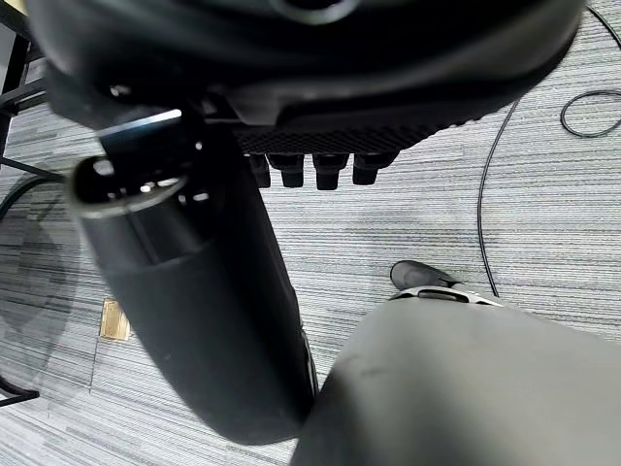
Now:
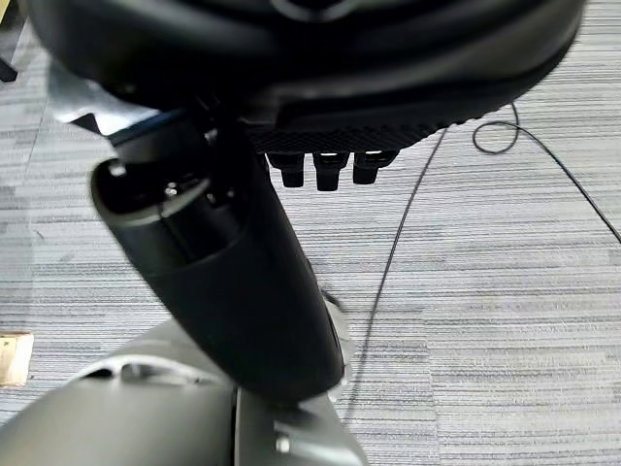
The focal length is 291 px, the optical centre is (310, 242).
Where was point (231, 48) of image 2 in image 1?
on the gripper
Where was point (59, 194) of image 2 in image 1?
hidden
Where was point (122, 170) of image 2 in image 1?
on the gripper
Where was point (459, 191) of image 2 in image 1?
[530, 188]
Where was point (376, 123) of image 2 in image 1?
on the gripper
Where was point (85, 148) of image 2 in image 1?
hidden
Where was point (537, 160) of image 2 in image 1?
out of view
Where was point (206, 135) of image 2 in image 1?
on the gripper
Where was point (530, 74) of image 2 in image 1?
on the gripper
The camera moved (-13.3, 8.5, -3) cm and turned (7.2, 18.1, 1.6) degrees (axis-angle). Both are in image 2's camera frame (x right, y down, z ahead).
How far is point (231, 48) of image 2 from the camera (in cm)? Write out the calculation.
Same point in image 1: it moves with the camera, so can't triangulate
Depth ≈ 4.4 cm
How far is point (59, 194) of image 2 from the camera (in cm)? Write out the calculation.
Same point in image 1: hidden, so can't triangulate
Depth ≈ 83.9 cm
